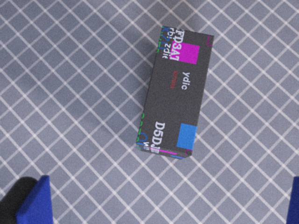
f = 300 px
Robot, is the box located at x=175, y=93 under 20 cm from your finger tips?
Yes
